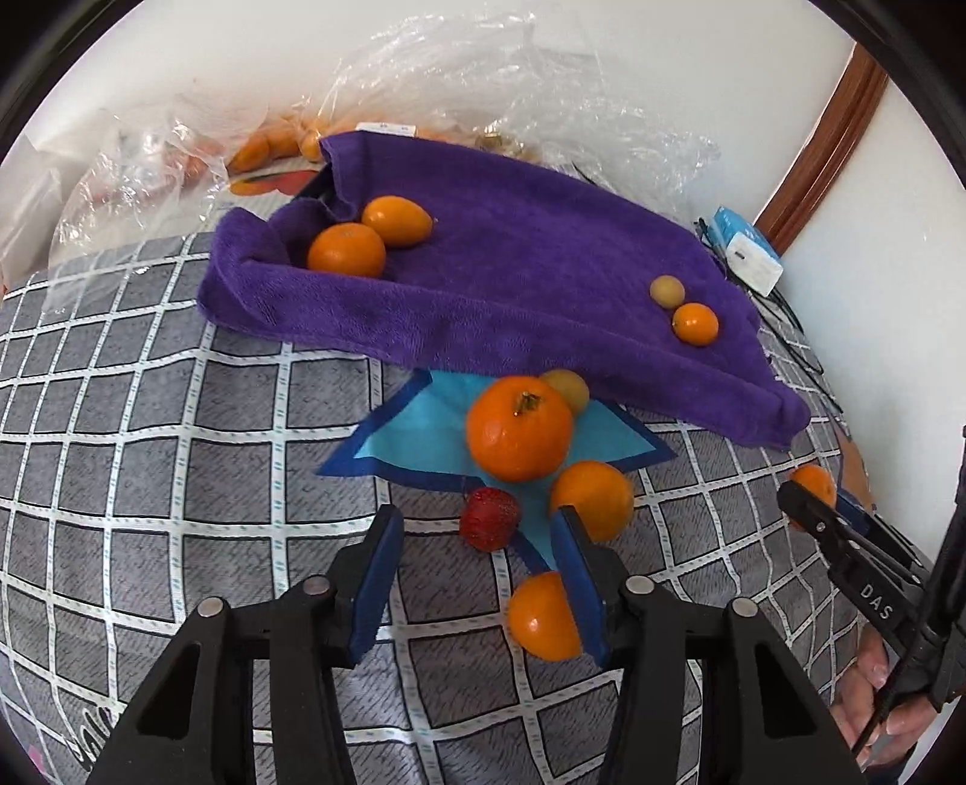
Is the oval orange fruit seen at (518, 423) narrow enough to fit in a gripper that opens to 3 cm?
nope
Tell me which way the grey checked cloth seen at (162, 442) should move sideways to be centred in the frame.
right
Keeping the small orange fruit seen at (350, 249) where it is, which way must the oval orange fruit seen at (518, 423) be moved to reach it, right or left?
left
quick one: in the image, would the grey checked cloth seen at (162, 442) go down or up to get to the purple fuzzy towel seen at (535, 271)?
up
which way does the grey checked cloth seen at (162, 442) need to move to get to the purple fuzzy towel seen at (535, 271)? left or right?
right
Suppose the purple fuzzy towel seen at (535, 271) doesn't move. Would the grey checked cloth seen at (162, 442) have to travel farther from the camera or closer to the camera to reach it?
farther
To head to the oval orange fruit seen at (518, 423), should the small orange fruit seen at (350, 249) move down or up in the image?
down
